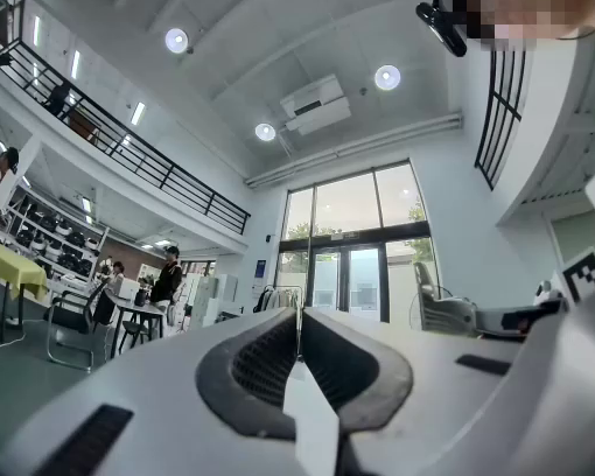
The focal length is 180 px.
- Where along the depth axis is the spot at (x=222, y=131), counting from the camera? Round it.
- 4.5 m
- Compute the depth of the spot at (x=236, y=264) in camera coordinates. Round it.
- 4.9 m
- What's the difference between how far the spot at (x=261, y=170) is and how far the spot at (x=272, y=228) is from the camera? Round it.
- 1.2 m
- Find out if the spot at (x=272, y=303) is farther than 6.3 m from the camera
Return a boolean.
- False
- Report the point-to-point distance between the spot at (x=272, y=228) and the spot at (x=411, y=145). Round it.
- 4.1 m
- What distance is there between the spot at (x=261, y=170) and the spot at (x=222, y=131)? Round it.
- 1.9 m
